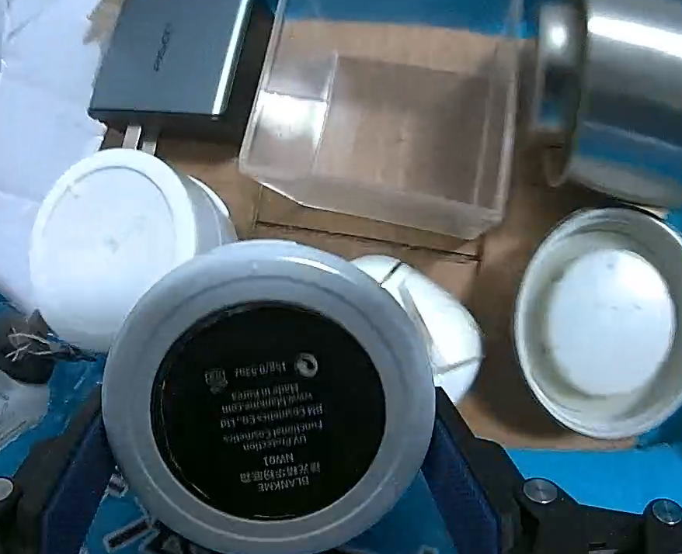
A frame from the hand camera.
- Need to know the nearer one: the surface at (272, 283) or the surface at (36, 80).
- Closer: the surface at (272, 283)
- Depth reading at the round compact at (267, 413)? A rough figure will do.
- Roughly 9 centimetres.
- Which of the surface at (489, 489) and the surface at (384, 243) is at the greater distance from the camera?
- The farther one is the surface at (384, 243).
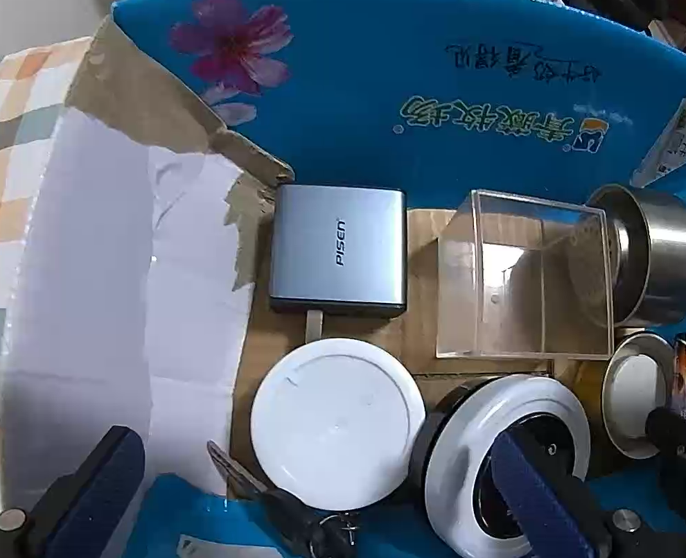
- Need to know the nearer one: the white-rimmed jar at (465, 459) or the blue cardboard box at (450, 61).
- Closer: the white-rimmed jar
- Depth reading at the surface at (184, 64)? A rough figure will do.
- Roughly 15 centimetres.
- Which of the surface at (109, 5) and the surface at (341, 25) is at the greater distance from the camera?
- The farther one is the surface at (109, 5).
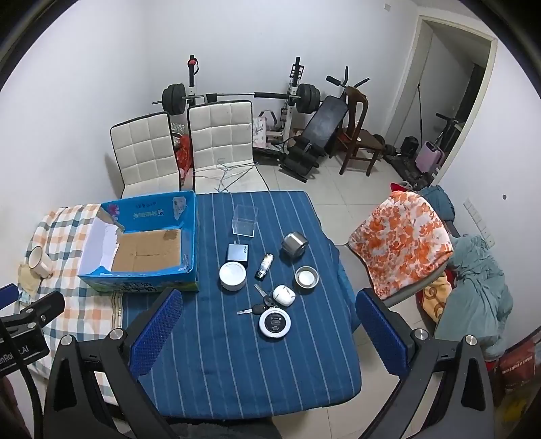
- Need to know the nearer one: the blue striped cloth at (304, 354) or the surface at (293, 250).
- Closer: the blue striped cloth at (304, 354)
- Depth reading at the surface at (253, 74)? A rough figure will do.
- Roughly 155 centimetres.
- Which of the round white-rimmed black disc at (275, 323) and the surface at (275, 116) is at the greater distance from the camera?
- The farther one is the surface at (275, 116).
